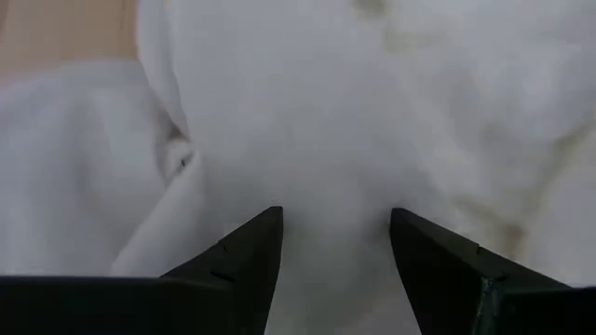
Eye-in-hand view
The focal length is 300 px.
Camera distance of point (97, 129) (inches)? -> I'd say 6.0 inches.
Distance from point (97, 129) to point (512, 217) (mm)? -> ~196 millimetres
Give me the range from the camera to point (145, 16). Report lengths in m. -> 0.133 metres or so.
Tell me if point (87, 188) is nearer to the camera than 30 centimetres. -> yes
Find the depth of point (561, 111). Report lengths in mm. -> 115 millimetres from the camera.
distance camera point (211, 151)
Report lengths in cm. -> I'd say 12.9 centimetres.
